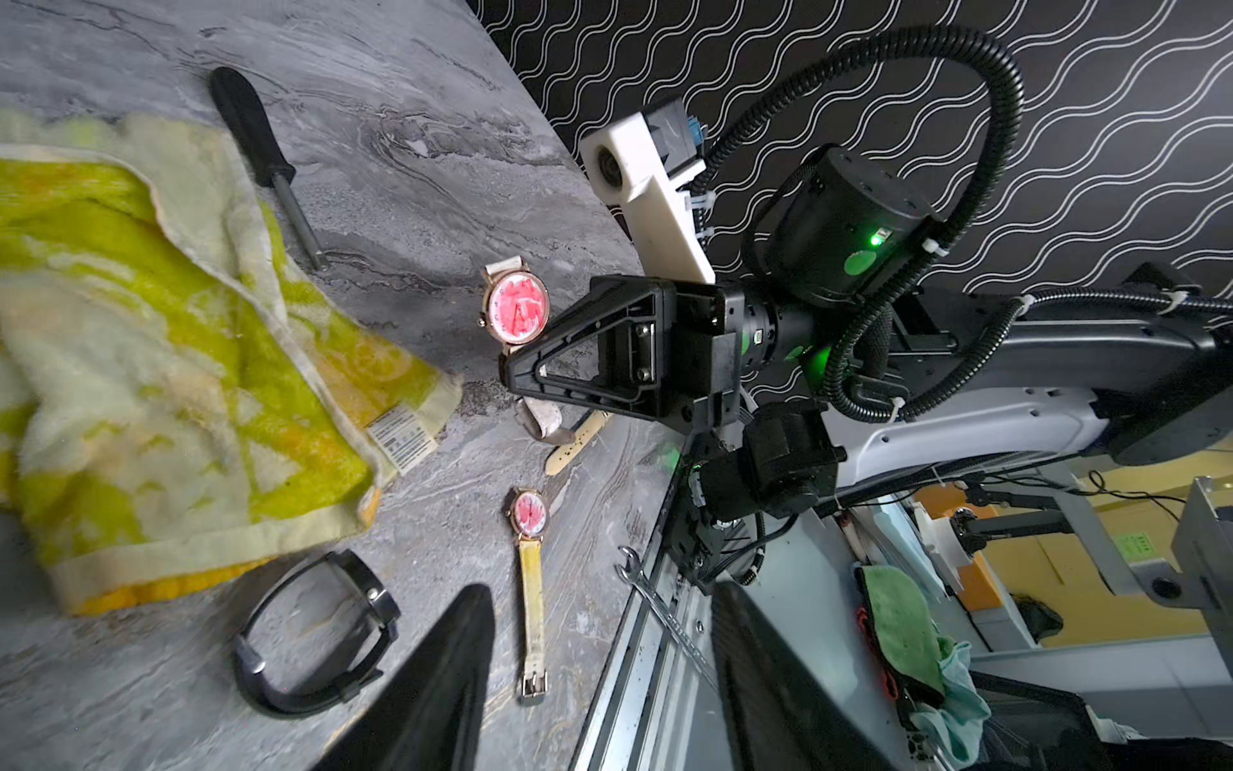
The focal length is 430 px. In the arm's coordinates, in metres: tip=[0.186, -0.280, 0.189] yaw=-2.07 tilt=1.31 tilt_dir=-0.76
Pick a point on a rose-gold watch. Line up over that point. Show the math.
Rose-gold watch: at (518, 309)
Spot straight below the gripper: (345, 692)
Offset right in the image ≈ -0.014 m (measured parallel to the ground, though from here the point appears right of the landing spot)
Offset up in the image ≈ 0.116 m
Image right, in the arm's axes = (cos(yaw), sin(yaw)) = (cos(-2.07), sin(-2.07)) = (-0.479, -0.878)
Image up, in the arm's axes = (-sin(yaw), cos(yaw)) = (0.878, -0.479)
Move = offset right × image right + offset up × image up = -0.014 × (-0.479, -0.878) + 0.116 × (0.878, -0.479) = (0.109, -0.043) m
New position = tip + move = (0.186, -0.280) + (0.109, -0.043) = (0.295, -0.323) m
Distance to move = √(0.109² + (-0.043)²) = 0.117 m
Lined up before the move (within 0.02 m)? 0.117 ≥ 0.02, so no
